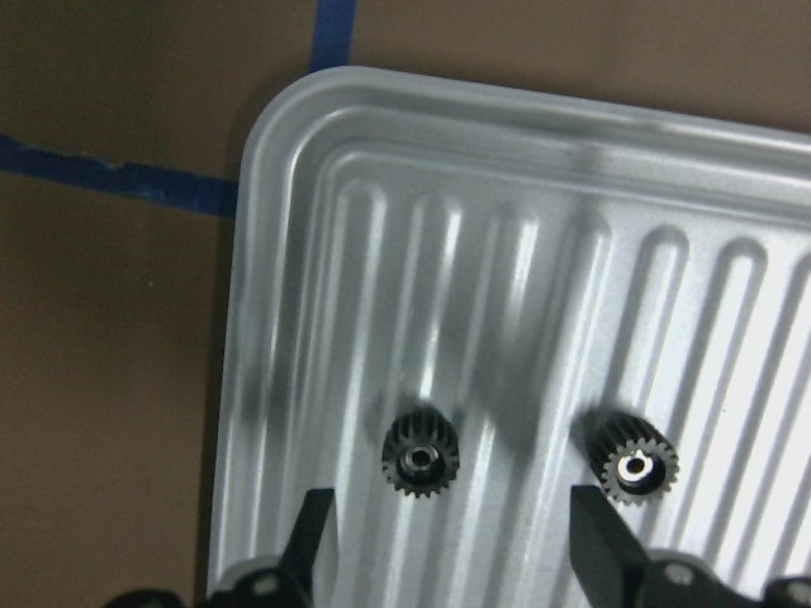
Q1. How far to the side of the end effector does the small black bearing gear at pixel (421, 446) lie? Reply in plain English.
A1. The arm's lateral step to align the jaws with the small black bearing gear at pixel (421, 446) is 0.8 centimeters to the left.

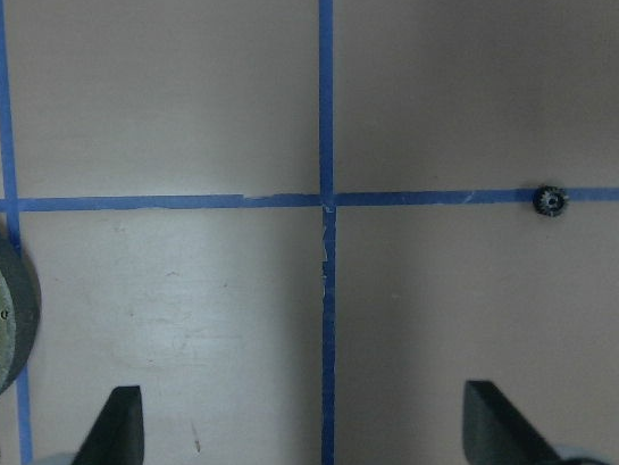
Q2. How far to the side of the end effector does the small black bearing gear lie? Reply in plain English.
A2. The arm's lateral step to align the jaws with the small black bearing gear is 19.6 centimeters to the right.

